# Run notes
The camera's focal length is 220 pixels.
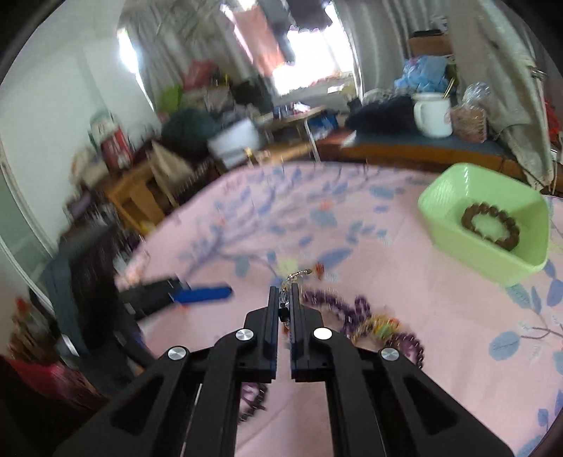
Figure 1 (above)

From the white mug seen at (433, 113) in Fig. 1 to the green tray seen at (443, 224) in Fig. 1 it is 12 inches.
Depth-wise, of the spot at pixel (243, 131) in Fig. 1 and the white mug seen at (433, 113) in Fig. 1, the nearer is the white mug seen at (433, 113) in Fig. 1.
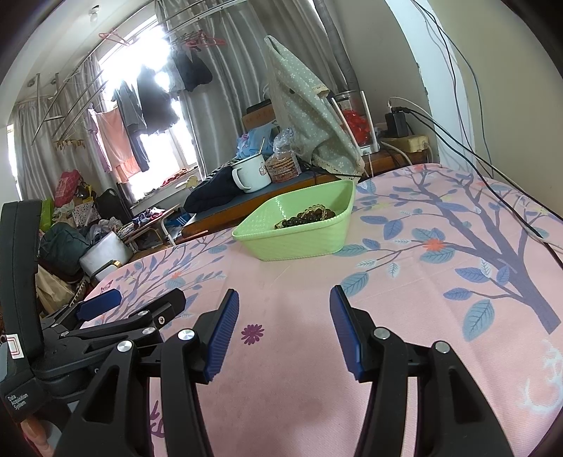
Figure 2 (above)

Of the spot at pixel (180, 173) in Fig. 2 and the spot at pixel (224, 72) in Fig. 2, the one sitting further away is the spot at pixel (180, 173) in Fig. 2.
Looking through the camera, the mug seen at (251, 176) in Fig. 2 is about 21 inches away.
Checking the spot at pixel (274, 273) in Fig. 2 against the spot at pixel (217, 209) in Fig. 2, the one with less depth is the spot at pixel (274, 273) in Fig. 2.
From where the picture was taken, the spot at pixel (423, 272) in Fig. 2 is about 7 inches away.
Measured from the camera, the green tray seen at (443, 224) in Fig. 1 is 7 inches away.
